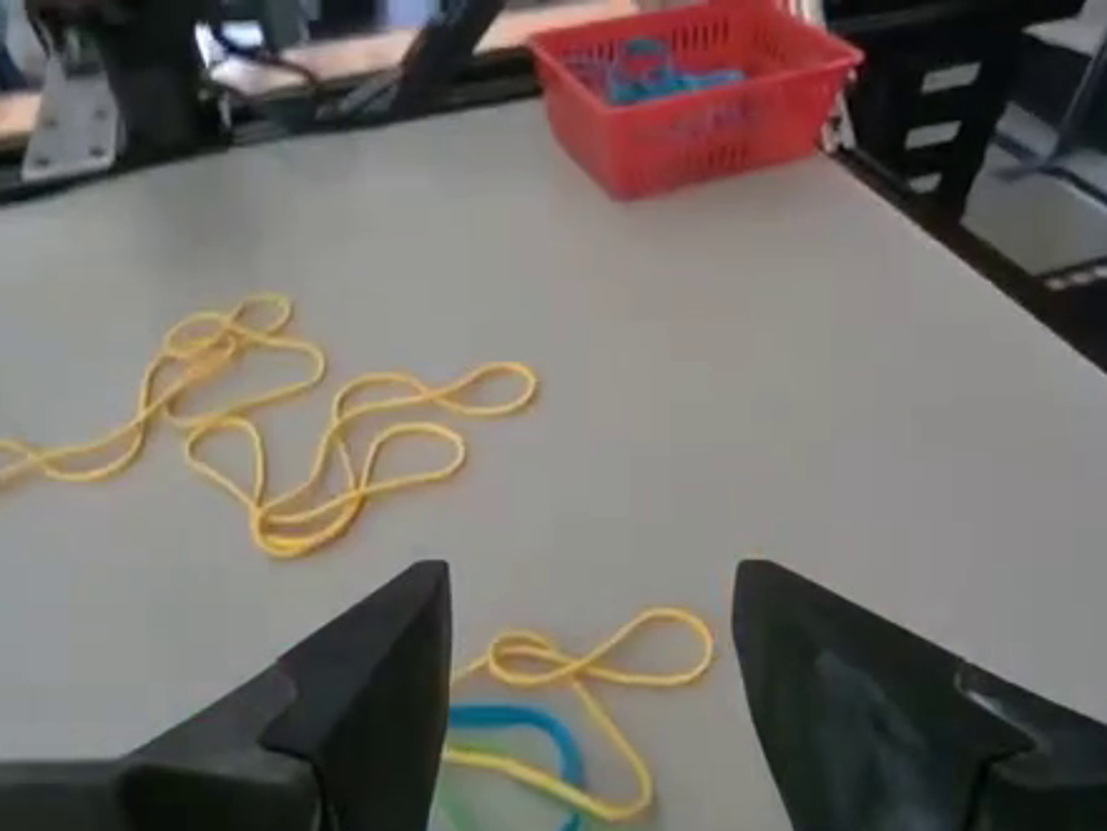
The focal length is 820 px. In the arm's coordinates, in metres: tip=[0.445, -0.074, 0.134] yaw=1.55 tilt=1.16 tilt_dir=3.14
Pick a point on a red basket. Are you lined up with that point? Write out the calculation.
Red basket: at (679, 139)
Spot straight below the gripper: below the image
Gap right in the image ≈ 0.069 m
Gap up in the image ≈ 0.351 m
Image right, in the arm's axes = (cos(yaw), sin(yaw)) = (cos(1.55), sin(1.55)) = (0.021, 1.000)
Image up, in the arm's axes = (-sin(yaw), cos(yaw)) = (-1.000, 0.021)
Move = gap right × image right + gap up × image up = 0.069 × (0.021, 1.000) + 0.351 × (-1.000, 0.021) = (-0.350, 0.076) m
Target = tip + move = (0.445, -0.074) + (-0.350, 0.076) = (0.095, 0.002) m
Length of the move = √((-0.350)² + 0.076²) = 0.358 m
Lined up (within 0.02 m)? 0.358 ≥ 0.02, so no
